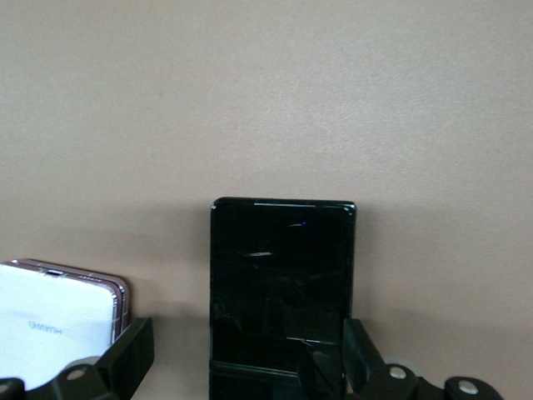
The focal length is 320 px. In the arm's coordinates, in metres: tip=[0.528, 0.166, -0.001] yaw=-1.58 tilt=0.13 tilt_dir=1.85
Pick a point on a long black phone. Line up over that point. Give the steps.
Long black phone: at (282, 283)
Spot straight below the gripper: (248, 325)
Offset right in the picture ≈ 0.018 m
Offset up in the picture ≈ 0.024 m
Picture right, in the arm's axes = (cos(yaw), sin(yaw)) = (cos(-1.58), sin(-1.58)) = (-0.009, -1.000)
Picture up, in the arm's axes = (-sin(yaw), cos(yaw)) = (1.000, -0.009)
Move = offset right × picture right + offset up × picture up = 0.018 × (-0.009, -1.000) + 0.024 × (1.000, -0.009) = (0.024, -0.018) m
New position = tip + move = (0.528, 0.166) + (0.024, -0.018) = (0.552, 0.148) m
Distance to move = √(0.024² + (-0.018)²) = 0.030 m
Already lined up (within 0.02 m)? 0.030 ≥ 0.02, so no
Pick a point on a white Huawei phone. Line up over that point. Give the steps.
White Huawei phone: at (57, 317)
Spot straight below the gripper: (248, 325)
Offset right in the picture ≈ -0.101 m
Offset up in the picture ≈ 0.004 m
Picture right, in the arm's axes = (cos(yaw), sin(yaw)) = (cos(-1.58), sin(-1.58)) = (-0.009, -1.000)
Picture up, in the arm's axes = (-sin(yaw), cos(yaw)) = (1.000, -0.009)
Move = offset right × picture right + offset up × picture up = -0.101 × (-0.009, -1.000) + 0.004 × (1.000, -0.009) = (0.005, 0.101) m
New position = tip + move = (0.528, 0.166) + (0.005, 0.101) = (0.533, 0.267) m
Distance to move = √(0.005² + 0.101²) = 0.101 m
Already lined up (within 0.02 m)? 0.101 ≥ 0.02, so no
